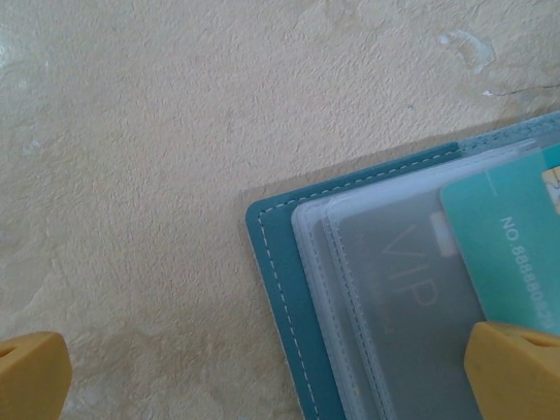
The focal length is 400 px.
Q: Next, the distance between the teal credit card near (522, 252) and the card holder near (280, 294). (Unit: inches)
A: ~2.3 in
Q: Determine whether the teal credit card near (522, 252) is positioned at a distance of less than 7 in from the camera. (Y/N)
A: Y
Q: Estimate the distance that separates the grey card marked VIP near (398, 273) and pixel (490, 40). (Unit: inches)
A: ~2.7 in
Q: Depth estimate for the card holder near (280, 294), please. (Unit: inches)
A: ~4.1 in
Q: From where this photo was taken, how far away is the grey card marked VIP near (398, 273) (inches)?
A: ~3.8 in
